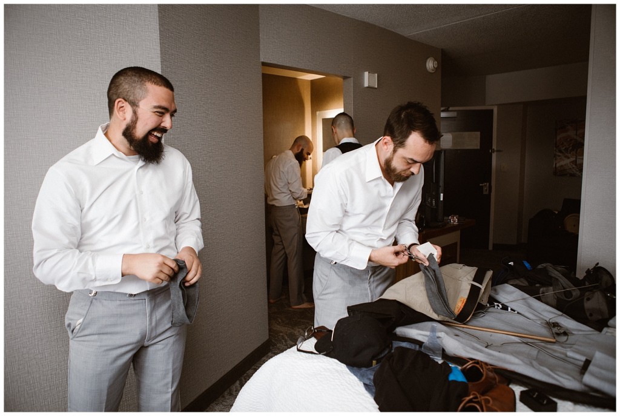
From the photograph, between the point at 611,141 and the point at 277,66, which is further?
the point at 277,66

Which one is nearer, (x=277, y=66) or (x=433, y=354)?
(x=433, y=354)

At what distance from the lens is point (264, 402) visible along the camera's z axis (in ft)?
4.43

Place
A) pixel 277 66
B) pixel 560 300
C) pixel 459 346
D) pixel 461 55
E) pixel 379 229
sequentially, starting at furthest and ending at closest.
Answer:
1. pixel 461 55
2. pixel 277 66
3. pixel 379 229
4. pixel 560 300
5. pixel 459 346

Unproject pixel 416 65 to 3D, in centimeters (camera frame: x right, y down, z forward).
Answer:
(124, -167, 456)

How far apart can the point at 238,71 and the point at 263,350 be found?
6.72 feet

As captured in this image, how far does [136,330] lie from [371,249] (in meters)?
1.00

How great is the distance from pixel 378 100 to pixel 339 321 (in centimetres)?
316

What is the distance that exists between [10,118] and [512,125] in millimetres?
6548

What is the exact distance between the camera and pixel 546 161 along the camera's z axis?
6.38m

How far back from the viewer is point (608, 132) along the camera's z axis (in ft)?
7.51

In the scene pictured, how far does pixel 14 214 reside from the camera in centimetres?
164

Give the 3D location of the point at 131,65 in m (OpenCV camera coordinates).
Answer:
(-0.88, -0.71, 1.94)

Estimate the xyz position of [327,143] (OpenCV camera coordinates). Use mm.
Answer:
(243, -873, 5320)

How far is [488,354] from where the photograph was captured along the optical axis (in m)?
1.22

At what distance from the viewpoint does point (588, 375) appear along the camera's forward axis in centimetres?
106

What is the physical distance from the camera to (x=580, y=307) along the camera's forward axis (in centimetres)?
150

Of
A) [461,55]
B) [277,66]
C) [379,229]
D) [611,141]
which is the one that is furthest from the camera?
[461,55]

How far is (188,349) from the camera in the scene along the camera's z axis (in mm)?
2262

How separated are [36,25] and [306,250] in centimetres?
348

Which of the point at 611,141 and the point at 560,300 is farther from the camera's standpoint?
the point at 611,141

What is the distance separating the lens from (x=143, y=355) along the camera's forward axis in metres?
1.48

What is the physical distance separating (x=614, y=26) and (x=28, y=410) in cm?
350
